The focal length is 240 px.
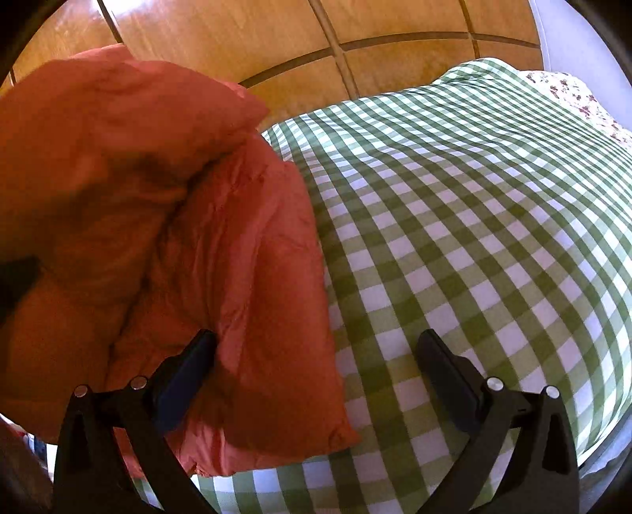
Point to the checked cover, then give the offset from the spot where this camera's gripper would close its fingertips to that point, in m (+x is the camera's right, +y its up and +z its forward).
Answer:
[474, 222], offset (0.116, 0.067, 0.017)

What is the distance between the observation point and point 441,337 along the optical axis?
110 millimetres

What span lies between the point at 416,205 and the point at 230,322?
0.514 ft

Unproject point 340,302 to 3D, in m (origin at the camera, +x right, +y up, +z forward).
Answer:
(0.016, -0.023, 0.143)

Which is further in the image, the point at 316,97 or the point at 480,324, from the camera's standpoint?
the point at 316,97

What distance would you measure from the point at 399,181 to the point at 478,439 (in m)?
0.20

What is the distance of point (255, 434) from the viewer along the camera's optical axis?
81 mm

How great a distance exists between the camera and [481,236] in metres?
0.14

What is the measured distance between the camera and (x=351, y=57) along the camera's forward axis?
1.238 feet

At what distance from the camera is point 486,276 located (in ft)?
0.39

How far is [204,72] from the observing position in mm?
351

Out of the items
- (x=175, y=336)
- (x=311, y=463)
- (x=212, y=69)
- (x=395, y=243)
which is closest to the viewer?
(x=311, y=463)

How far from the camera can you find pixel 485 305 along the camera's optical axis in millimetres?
109

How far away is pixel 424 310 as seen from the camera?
12.3 cm

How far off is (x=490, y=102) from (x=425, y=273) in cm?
42.1

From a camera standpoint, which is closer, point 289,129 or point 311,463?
point 311,463

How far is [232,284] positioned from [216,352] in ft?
0.11

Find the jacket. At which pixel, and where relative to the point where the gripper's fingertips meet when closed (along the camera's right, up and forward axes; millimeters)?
(253,277), offset (-30, 30, -15)

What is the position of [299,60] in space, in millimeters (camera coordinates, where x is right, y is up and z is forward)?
(-29, 424, 372)
